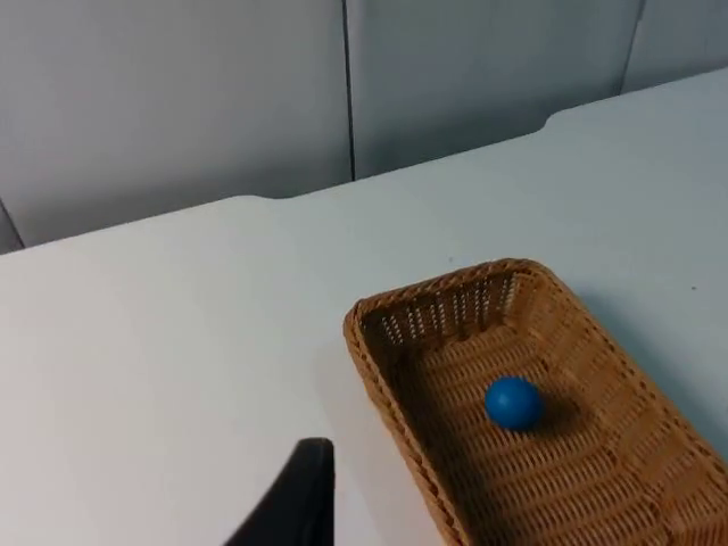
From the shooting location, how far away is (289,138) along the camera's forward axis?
0.828m

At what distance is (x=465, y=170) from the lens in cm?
83.5

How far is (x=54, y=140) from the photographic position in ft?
2.395

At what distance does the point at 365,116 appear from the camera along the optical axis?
846mm

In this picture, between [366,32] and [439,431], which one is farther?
[366,32]

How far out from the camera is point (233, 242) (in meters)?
0.749

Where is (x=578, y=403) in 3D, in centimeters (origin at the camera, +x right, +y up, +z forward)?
(17.3, -9.7, 57.8)

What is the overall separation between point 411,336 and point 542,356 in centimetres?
11.6

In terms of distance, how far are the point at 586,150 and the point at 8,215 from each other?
67.0 cm

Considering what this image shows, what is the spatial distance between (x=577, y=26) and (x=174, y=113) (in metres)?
0.508

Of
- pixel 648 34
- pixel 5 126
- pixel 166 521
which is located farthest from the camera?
pixel 648 34

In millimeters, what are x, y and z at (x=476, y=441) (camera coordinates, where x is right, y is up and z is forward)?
(85, -124, 555)

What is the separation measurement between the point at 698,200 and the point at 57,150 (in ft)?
2.286

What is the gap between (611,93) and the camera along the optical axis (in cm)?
98.2

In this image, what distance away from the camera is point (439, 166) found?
84.1cm

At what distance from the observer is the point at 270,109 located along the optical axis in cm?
79.5

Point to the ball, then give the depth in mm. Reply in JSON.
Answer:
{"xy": [512, 403], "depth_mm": 538}

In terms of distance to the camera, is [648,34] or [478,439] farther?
[648,34]
